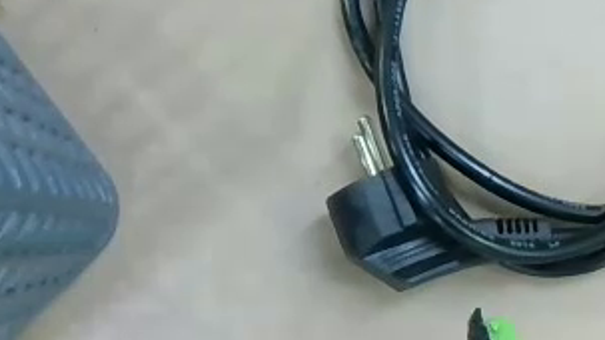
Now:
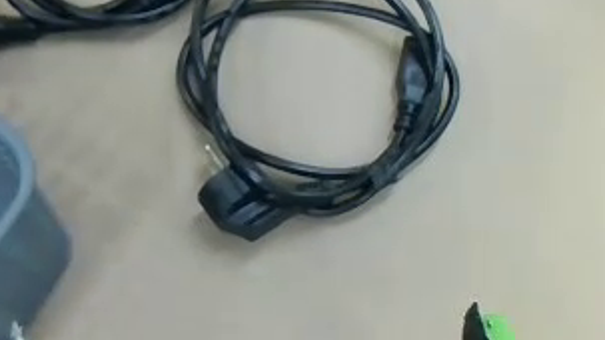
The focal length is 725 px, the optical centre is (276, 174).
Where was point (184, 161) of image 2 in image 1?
[322, 121]
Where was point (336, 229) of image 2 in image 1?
[543, 295]
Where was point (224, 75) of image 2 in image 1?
out of view
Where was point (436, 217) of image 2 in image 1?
out of view
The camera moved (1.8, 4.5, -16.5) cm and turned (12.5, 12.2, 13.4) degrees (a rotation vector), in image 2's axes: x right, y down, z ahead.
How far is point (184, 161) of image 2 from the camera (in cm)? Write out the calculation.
Match in image 1: (322, 121)
Lens distortion: small
Without the rotation = (322, 121) rotated by (-12.5, -12.2, -13.4) degrees = (172, 288)
Parallax in y = 288 - 161 = 127 px
Pixels from centre = 288 - 174 = 114 px
Depth = (focal length * move down - pixels from centre * move ahead) / parallax = (725 * 4.5 - 114 * (-16.5)) / 127 = (3262.5 - (-1881)) / 127 = 5143.5 / 127 = 40.5 cm
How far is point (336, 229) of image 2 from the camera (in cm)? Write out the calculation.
Match in image 1: (543, 295)
Lens distortion: too large to triangulate
Depth: about 39.7 cm
